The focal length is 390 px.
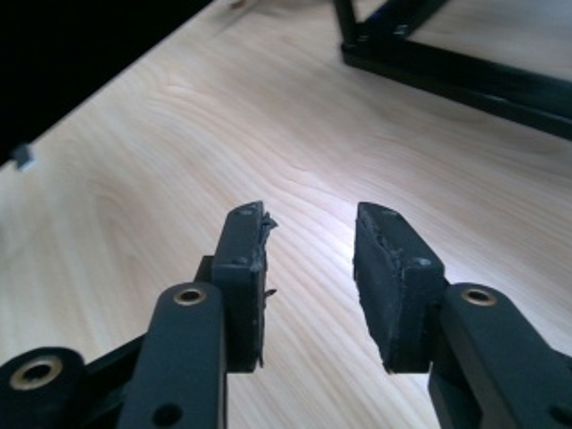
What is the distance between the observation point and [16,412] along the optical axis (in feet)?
0.164

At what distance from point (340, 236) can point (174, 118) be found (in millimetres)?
216

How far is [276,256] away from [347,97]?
135mm

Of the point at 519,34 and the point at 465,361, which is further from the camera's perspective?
the point at 519,34

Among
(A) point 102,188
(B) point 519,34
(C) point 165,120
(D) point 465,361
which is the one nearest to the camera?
(D) point 465,361

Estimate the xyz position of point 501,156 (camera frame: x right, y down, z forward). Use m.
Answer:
(0.119, -0.032, 0.216)

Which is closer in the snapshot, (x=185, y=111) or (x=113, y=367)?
(x=113, y=367)

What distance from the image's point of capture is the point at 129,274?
0.269m

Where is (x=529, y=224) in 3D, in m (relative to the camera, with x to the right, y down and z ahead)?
(0.119, 0.005, 0.190)

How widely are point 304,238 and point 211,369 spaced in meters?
0.179

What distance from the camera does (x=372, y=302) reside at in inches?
3.47

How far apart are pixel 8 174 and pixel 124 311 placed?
284mm

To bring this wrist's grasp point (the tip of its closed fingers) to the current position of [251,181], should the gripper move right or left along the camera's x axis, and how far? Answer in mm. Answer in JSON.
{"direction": "left", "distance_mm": 32}

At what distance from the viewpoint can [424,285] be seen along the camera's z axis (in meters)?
0.073

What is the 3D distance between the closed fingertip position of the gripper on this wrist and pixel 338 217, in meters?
0.122

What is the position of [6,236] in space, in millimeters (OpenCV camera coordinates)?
(-259, 21, 353)

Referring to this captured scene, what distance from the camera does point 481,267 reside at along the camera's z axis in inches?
7.35

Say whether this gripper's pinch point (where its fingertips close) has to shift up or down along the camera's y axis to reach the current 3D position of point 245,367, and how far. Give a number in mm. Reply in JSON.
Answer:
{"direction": "down", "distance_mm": 25}

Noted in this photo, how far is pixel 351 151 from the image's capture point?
0.848 feet

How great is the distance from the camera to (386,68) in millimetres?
280

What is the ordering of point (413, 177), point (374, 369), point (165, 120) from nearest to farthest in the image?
point (374, 369) < point (413, 177) < point (165, 120)

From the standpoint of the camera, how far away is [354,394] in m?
0.176

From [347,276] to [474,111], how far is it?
0.430 ft

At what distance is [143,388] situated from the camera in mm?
52

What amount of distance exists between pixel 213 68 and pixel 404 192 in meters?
0.248

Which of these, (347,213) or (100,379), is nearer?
(100,379)

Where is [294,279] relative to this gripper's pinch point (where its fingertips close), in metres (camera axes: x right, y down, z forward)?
(-0.002, 0.030, 0.107)
